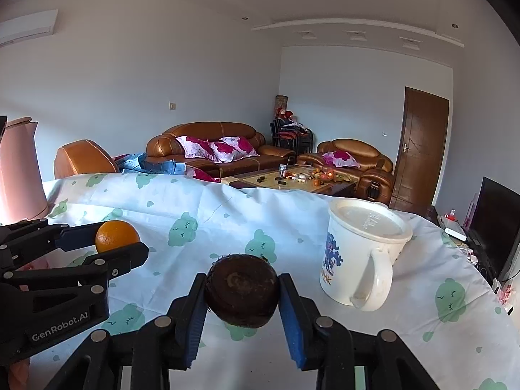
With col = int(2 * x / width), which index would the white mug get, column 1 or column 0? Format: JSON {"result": "column 1"}
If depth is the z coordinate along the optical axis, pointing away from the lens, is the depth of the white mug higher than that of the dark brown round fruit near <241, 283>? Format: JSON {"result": "yes"}
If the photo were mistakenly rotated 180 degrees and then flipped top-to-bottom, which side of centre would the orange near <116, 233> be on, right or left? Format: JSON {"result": "right"}
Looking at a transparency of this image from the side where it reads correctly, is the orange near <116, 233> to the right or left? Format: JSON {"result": "left"}
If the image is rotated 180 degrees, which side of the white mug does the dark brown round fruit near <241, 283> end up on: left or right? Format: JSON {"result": "right"}
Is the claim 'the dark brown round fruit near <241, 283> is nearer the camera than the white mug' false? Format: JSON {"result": "no"}
